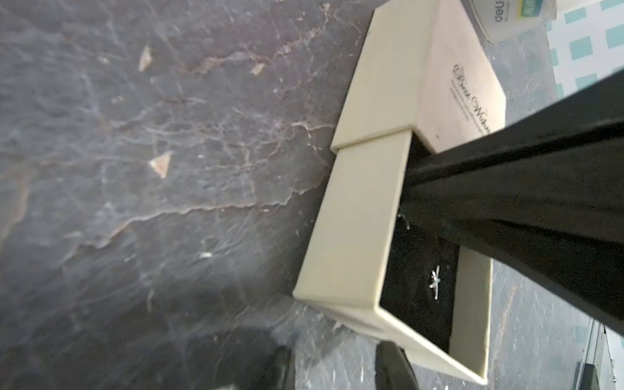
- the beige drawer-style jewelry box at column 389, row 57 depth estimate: 12.6 cm.
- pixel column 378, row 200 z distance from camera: 9.9 cm.
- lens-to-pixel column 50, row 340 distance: 6.7 cm.
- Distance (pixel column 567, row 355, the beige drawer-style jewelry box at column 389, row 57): 40.0 cm.
